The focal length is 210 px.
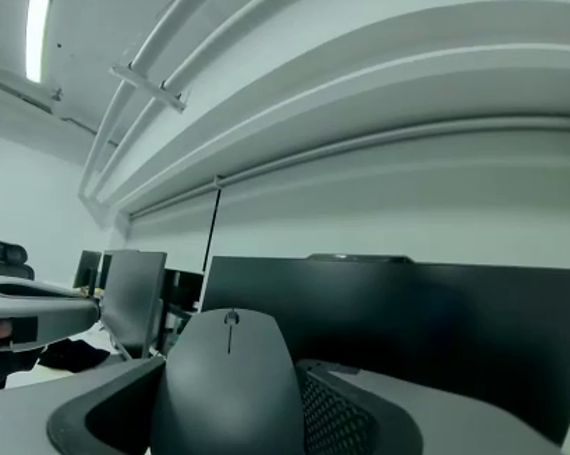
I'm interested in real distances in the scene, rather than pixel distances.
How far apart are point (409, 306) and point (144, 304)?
1.744 ft

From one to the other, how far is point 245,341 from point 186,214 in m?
1.469

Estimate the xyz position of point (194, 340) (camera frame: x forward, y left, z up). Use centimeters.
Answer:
(9.4, 4.6, -6.0)

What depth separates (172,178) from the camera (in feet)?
4.178

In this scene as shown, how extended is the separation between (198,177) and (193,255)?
50.2 centimetres

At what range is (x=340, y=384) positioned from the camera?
7.4cm

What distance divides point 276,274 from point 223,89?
106.2cm

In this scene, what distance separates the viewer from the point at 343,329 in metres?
0.218

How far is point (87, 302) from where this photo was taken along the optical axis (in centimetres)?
11.2

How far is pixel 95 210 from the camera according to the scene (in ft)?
7.449

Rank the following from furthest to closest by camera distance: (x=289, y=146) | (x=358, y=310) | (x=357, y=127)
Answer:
(x=289, y=146) > (x=357, y=127) > (x=358, y=310)

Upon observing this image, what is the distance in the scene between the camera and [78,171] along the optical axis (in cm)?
211.6

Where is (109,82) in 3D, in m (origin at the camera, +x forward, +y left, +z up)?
(1.726, 1.920, 1.841)

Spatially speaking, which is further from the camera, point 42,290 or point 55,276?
point 55,276

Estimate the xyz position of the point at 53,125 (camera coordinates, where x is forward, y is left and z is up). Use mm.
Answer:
(1815, 3215, 1699)

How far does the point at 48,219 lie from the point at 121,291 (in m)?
2.761

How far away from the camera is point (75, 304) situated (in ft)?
0.330

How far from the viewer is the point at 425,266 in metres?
0.203

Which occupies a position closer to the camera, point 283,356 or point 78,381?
point 78,381

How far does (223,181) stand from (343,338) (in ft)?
3.704

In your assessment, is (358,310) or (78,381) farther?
(358,310)

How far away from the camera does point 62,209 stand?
1.855 meters

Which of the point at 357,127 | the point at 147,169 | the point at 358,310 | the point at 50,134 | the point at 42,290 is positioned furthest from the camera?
the point at 50,134
